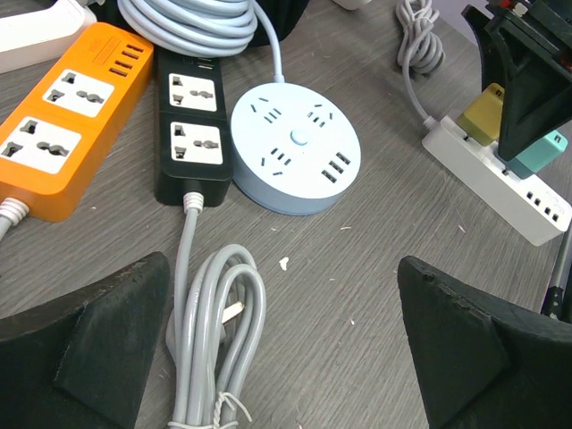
Input: If a tag for the gripper must sit beside it facing away from the teal plug at (538, 155), should it go on the gripper's left or right side?
Output: Left.
Input: If the teal plug at (538, 155) is the target, which direction of camera turn would worsen the aim, left or right?
Output: Left.
Input: Want the yellow plug at (480, 116) farther from the image centre? Push it from which side, left or right?
Output: Left.
